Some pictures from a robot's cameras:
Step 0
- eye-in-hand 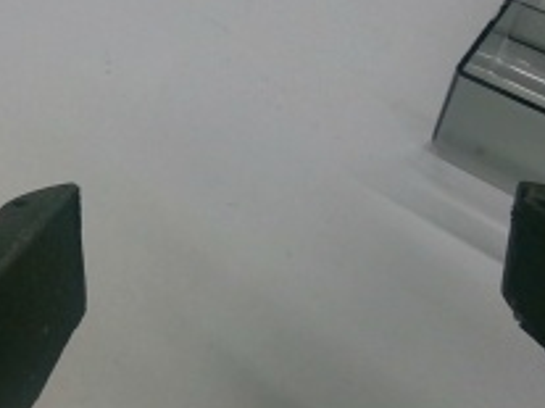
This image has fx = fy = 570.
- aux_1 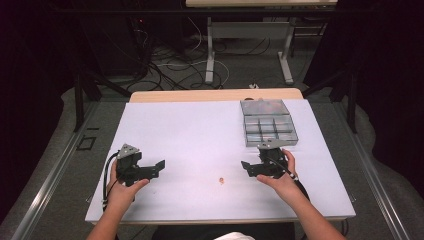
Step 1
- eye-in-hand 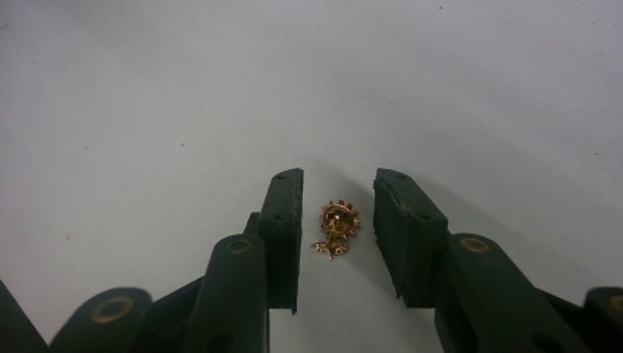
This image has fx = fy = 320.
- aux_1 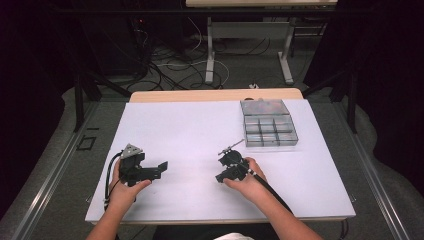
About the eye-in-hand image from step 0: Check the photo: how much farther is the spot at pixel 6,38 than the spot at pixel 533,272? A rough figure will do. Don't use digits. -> One hundred thirty-four millimetres.
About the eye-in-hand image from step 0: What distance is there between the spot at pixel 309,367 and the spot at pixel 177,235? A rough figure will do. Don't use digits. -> Fifty-seven millimetres.
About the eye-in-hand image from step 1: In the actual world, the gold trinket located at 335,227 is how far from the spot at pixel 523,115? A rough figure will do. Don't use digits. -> Seventy-seven millimetres.
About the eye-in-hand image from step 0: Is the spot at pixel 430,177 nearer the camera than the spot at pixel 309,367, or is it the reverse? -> The spot at pixel 309,367.
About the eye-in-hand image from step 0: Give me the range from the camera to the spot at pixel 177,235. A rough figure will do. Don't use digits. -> One hundred eighty-one millimetres.
